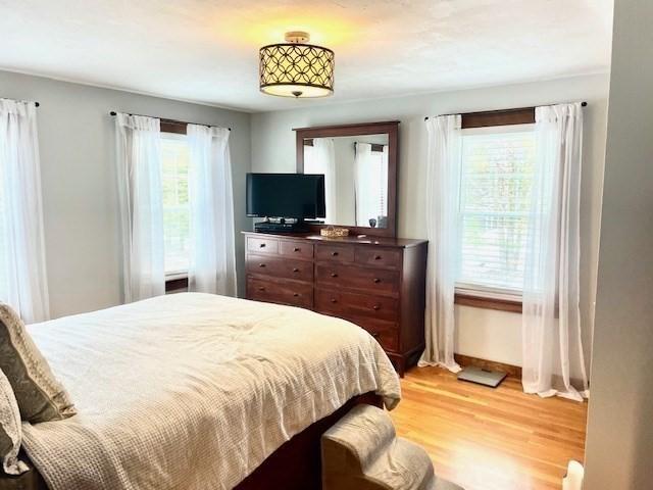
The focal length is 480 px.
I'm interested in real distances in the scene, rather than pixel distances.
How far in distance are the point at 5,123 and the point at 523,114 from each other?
3731mm

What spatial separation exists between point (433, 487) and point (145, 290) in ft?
9.75

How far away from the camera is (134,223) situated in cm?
409

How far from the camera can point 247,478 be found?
181cm

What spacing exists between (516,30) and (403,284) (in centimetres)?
199

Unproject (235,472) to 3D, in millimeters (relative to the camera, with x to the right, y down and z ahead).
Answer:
(-323, 804, 1700)

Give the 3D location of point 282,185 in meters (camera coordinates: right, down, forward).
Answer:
(-0.44, -0.59, 4.74)

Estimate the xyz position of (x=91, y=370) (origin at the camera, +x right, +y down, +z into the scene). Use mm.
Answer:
(-903, 480, 1844)

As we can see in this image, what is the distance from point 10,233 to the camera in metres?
3.37

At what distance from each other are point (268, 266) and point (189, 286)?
80 cm

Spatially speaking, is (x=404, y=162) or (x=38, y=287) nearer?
(x=38, y=287)

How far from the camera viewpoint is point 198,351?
81.2 inches

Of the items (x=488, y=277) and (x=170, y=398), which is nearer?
(x=170, y=398)

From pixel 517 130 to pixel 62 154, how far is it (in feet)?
11.5

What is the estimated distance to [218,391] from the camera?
5.67 feet

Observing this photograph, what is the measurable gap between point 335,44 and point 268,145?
257cm

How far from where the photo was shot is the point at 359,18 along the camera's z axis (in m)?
2.29

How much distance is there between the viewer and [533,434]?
9.84 feet

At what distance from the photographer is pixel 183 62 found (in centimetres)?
315

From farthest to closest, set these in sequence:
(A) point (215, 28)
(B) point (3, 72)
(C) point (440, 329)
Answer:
(C) point (440, 329) → (B) point (3, 72) → (A) point (215, 28)

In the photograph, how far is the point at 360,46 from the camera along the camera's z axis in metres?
2.73

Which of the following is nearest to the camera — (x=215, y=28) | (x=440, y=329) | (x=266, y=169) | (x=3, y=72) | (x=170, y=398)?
(x=170, y=398)
